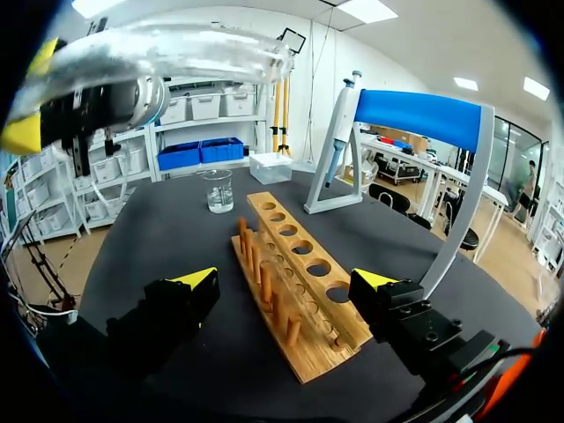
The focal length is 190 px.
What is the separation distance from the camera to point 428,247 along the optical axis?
0.285m

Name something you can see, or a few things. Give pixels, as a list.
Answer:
- slotted wooden rack (300, 252)

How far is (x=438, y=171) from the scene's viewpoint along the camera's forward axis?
3.950 ft

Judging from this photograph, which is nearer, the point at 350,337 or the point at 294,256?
the point at 350,337

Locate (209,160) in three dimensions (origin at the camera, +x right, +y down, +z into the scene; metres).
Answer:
(-0.715, -0.423, 1.605)

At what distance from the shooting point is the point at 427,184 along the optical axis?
4.486 feet

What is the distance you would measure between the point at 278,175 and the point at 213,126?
1893 mm

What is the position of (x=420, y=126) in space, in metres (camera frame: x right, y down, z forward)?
(0.185, -0.109, 0.187)

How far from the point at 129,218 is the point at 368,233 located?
1.843 feet

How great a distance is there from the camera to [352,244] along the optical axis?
308 millimetres

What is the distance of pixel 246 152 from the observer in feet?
6.082

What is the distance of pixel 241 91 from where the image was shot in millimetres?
1394

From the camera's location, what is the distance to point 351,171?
7.155 ft

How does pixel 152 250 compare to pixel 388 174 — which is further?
pixel 388 174

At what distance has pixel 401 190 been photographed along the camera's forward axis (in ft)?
8.788

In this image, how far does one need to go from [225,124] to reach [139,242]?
2.117 meters

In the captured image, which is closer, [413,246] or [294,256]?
[294,256]

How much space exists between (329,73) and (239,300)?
305.0 centimetres
